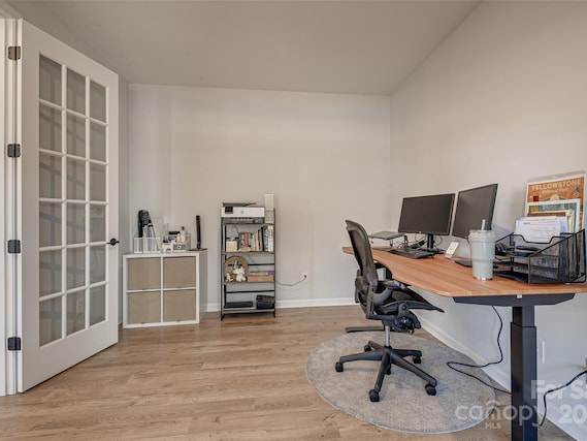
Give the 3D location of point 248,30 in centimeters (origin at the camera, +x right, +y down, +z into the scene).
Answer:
(-36, -155, 218)

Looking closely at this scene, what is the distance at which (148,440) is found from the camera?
1.34m

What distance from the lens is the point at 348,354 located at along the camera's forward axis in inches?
81.7

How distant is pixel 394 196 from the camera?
3188mm

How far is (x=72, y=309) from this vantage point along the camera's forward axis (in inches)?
82.2

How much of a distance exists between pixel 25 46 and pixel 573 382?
3.65 metres

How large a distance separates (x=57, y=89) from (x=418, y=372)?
3.11 meters

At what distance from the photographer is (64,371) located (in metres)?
1.97

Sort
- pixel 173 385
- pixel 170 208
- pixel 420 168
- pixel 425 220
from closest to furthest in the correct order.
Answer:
1. pixel 173 385
2. pixel 425 220
3. pixel 420 168
4. pixel 170 208

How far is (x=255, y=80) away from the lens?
2.97 metres

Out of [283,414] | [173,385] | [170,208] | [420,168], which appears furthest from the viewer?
[170,208]

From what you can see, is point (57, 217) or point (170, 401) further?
point (57, 217)

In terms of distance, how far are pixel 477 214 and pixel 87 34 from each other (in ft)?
11.0

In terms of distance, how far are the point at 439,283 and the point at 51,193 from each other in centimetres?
251

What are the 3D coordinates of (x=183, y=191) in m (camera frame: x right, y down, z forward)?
(-1.27, -0.34, 3.14)

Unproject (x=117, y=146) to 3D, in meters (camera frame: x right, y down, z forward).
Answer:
(-1.52, -0.65, 2.38)

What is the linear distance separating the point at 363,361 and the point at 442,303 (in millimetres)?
942

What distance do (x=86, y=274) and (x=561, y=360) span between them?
3.16 m

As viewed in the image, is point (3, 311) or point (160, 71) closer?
point (3, 311)

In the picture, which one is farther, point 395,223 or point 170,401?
point 395,223

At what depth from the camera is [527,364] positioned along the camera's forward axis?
41.4 inches

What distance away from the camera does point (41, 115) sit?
6.20ft

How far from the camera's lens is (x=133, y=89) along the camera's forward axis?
3.11 meters
